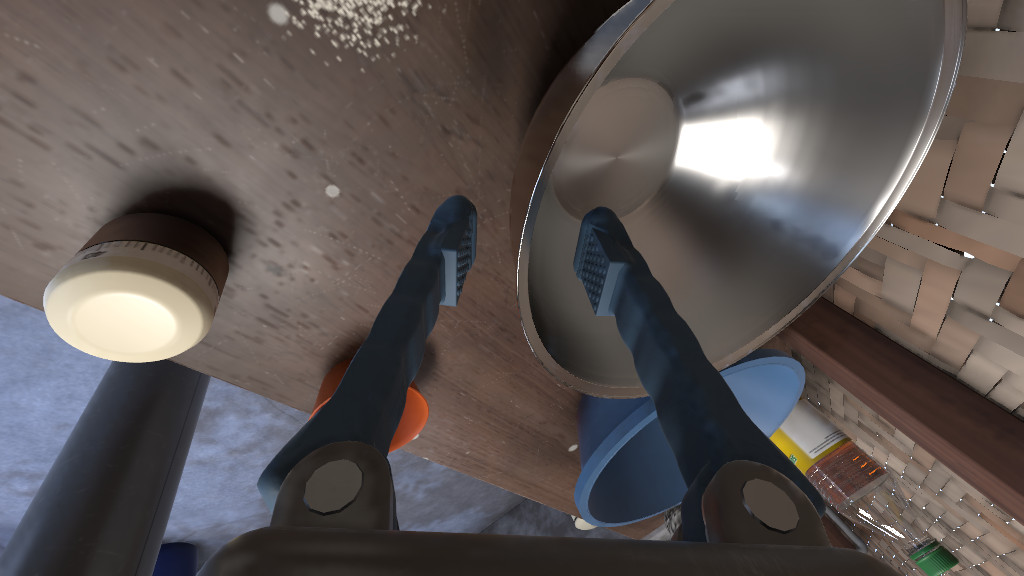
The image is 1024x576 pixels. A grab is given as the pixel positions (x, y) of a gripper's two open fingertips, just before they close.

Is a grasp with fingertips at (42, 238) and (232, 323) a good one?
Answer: Yes

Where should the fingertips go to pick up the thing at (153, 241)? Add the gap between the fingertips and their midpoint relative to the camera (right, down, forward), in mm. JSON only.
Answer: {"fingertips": [[38, 249], [237, 313]], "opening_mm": 84, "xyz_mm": [-191, -1, 209]}

